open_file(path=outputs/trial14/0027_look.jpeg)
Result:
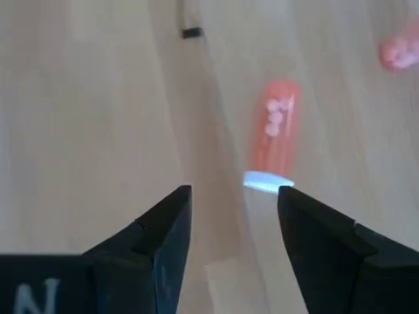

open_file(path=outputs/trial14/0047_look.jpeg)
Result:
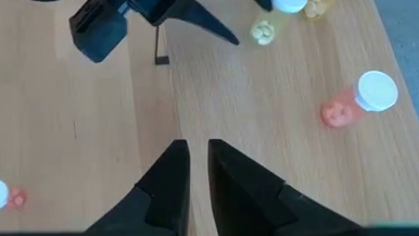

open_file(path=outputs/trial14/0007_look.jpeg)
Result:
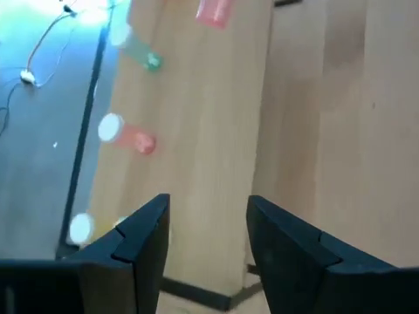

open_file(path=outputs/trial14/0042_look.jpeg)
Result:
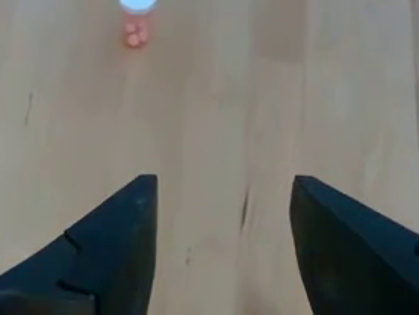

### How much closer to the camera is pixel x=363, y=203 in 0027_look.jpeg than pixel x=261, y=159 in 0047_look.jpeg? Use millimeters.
99mm

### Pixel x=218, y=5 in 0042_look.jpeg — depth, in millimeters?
400mm

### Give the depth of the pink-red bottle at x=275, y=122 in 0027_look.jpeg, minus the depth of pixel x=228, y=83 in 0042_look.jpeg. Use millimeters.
-202mm

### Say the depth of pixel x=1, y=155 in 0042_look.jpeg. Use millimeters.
338mm

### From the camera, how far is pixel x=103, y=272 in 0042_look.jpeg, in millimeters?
66mm

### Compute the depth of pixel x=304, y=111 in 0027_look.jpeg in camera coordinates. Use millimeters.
183mm

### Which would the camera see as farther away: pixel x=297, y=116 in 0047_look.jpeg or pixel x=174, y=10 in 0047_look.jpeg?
Pixel x=297, y=116 in 0047_look.jpeg

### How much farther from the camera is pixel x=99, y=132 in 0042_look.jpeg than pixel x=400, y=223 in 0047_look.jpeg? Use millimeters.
79mm

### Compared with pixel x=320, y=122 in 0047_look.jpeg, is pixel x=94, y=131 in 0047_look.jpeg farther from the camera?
Yep

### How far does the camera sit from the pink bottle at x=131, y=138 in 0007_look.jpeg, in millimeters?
296mm

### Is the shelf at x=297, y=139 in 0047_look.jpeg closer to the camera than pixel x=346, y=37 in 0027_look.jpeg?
Nope

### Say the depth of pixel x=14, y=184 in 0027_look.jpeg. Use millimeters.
305mm

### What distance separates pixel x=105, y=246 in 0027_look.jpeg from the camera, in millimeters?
63mm

